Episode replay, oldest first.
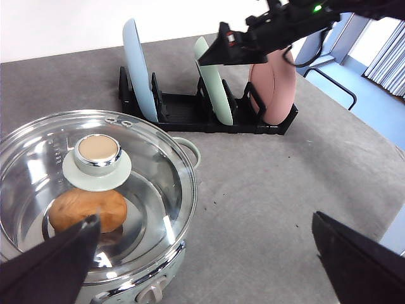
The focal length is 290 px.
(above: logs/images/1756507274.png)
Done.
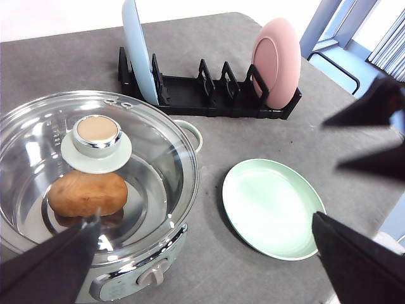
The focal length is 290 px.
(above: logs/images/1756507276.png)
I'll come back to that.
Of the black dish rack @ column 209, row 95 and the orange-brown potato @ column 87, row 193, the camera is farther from the black dish rack.
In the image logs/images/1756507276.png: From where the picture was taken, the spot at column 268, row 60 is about 65.3 centimeters away.
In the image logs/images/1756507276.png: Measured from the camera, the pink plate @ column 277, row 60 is 60.7 centimeters away.
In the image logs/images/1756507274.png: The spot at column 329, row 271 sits 9.3 centimeters from the camera.
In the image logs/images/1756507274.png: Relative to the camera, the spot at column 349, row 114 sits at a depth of 92.9 centimeters.
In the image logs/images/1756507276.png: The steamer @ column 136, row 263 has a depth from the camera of 29.4 centimeters.
